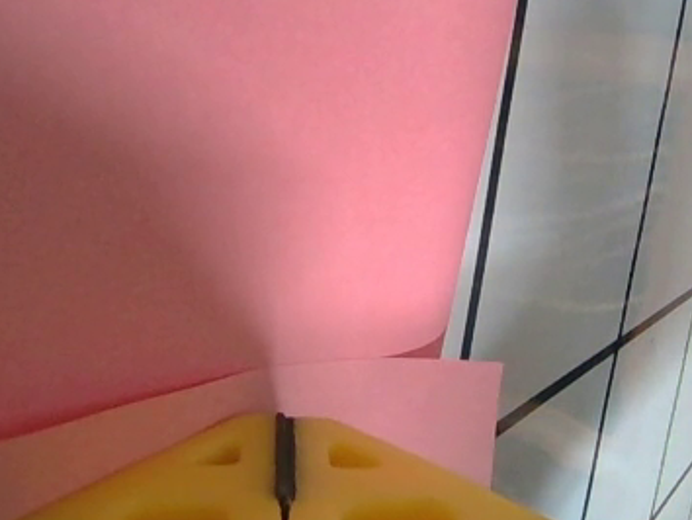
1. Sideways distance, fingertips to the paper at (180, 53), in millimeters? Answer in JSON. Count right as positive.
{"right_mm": -10}
